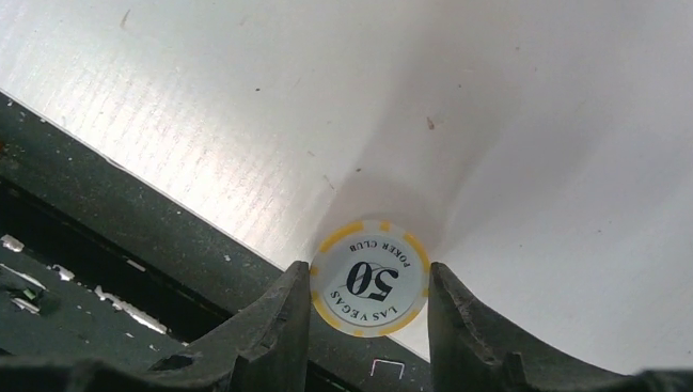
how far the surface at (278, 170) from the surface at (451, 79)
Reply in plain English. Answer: Looks like 61 millimeters.
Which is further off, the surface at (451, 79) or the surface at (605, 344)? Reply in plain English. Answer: It's the surface at (605, 344).
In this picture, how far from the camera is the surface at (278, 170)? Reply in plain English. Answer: Its depth is about 150 millimeters.
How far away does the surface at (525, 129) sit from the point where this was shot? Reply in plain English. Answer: Its depth is about 145 millimeters.
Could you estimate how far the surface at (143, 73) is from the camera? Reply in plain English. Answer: It's roughly 144 millimeters from the lens.
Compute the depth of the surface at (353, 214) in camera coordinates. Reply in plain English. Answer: 153 millimeters, roughly.
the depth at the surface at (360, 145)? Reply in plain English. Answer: The surface at (360, 145) sits about 148 millimeters away.
